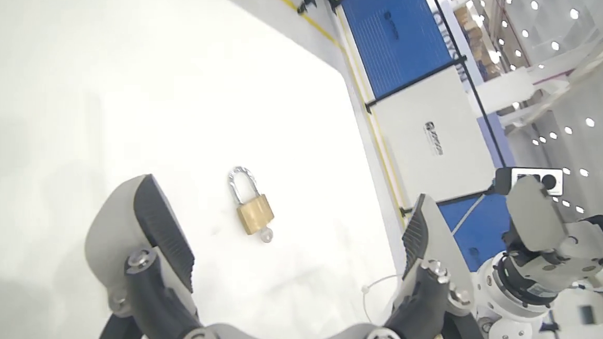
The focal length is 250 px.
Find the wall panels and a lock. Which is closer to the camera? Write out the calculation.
Wall panels: pixel (392, 44), depth: about 287.5 cm
Lock: pixel (255, 214), depth: about 29.1 cm
Comparison: 29.1 < 287.5
Answer: lock
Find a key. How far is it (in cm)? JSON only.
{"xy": [267, 234], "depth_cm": 31.0}
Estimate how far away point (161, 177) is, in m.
0.22
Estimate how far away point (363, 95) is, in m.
3.18
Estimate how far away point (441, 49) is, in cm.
262.2
